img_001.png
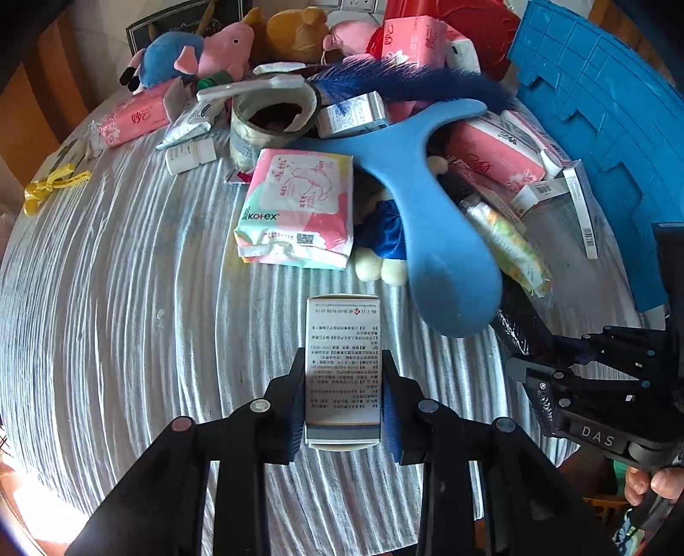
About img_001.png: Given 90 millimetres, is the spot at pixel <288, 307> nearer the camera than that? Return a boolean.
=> False
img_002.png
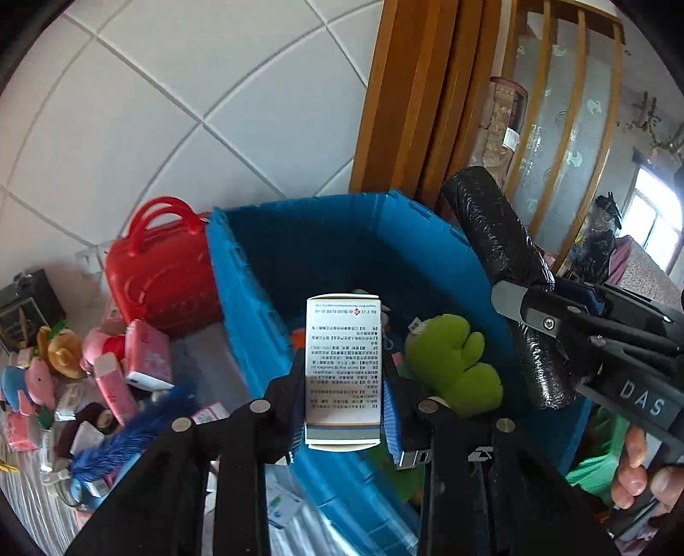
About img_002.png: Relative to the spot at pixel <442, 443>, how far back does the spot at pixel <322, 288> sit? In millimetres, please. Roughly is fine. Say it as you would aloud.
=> Four hundred eighty-one millimetres.
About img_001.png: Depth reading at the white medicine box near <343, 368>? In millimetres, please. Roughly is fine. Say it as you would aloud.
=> One hundred two millimetres.
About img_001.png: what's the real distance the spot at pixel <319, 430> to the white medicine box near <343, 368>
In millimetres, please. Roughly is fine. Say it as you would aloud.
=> Twenty-eight millimetres.
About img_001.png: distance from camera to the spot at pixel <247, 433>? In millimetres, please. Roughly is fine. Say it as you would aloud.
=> Sixty-four millimetres.
